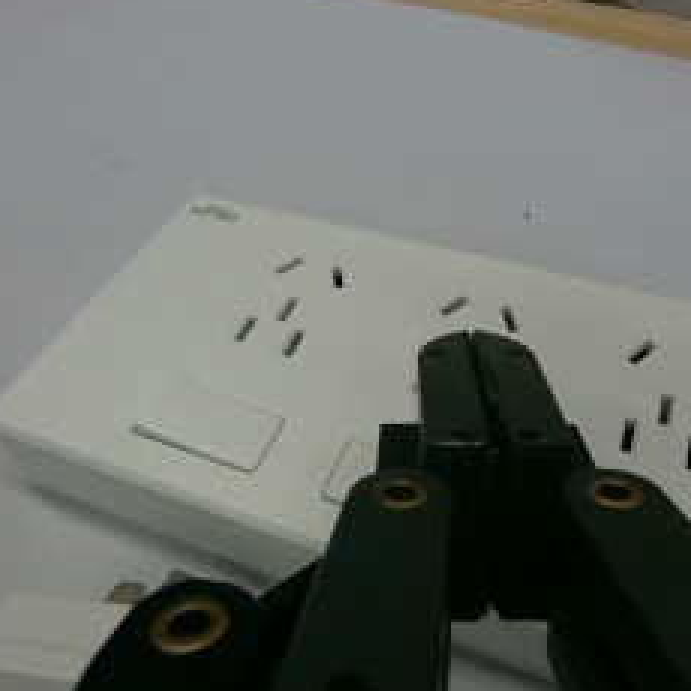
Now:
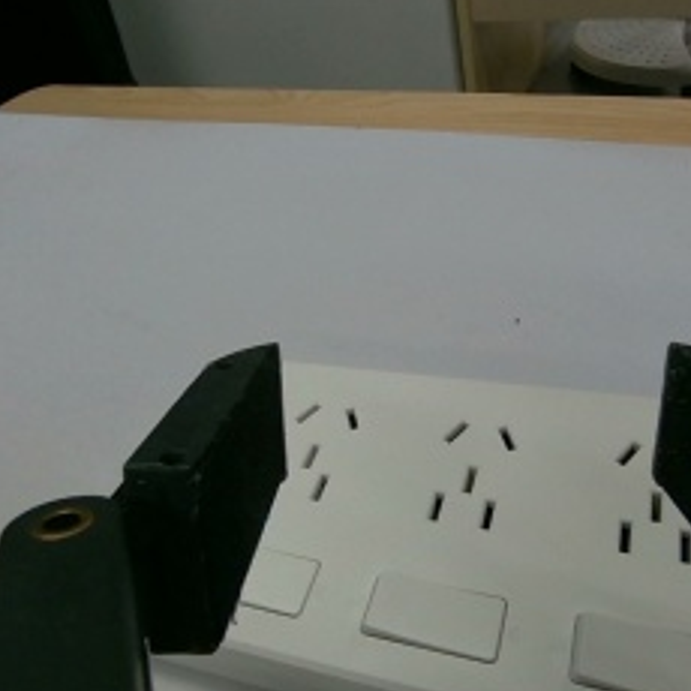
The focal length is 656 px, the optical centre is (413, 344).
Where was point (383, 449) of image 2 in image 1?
[369, 312]
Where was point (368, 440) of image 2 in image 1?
[353, 301]
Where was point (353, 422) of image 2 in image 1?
[339, 281]
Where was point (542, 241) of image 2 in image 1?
[563, 140]
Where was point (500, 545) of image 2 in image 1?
hidden
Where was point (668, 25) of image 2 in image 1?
out of view
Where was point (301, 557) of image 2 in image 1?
[264, 410]
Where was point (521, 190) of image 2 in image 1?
[547, 86]
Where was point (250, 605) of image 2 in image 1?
[200, 453]
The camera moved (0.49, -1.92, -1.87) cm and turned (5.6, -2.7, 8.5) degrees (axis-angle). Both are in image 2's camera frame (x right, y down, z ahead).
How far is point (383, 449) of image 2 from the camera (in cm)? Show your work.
In image 1: (369, 312)
Lens distortion: small
Corrected for the turn = (369, 312) rotated by (-5.6, 2.7, -8.5) degrees = (400, 381)
Parallax in y = 381 − 449 = -68 px
Pixels from centre = 381 − 344 = 37 px
Depth = (focal length × move down − pixels from centre × move ahead) ÷ parallax = (656 × (-1.92) − 37 × (-1.87)) ÷ (-68) = (-1259.52 − (-69.19)) ÷ (-68) = -1190.33 ÷ (-68) = 17.5 cm
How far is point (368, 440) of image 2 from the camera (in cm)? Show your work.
In image 1: (353, 301)
Lens distortion: small
Corrected for the turn = (353, 301) rotated by (-5.6, 2.7, -8.5) degrees = (383, 372)
Parallax in y = 372 − 440 = -68 px
Pixels from centre = 372 − 344 = 28 px
Depth = (focal length × move down − pixels from centre × move ahead) ÷ parallax = (656 × (-1.92) − 28 × (-1.87)) ÷ (-68) = (-1259.52 − (-52.36)) ÷ (-68) = -1207.16 ÷ (-68) = 17.8 cm
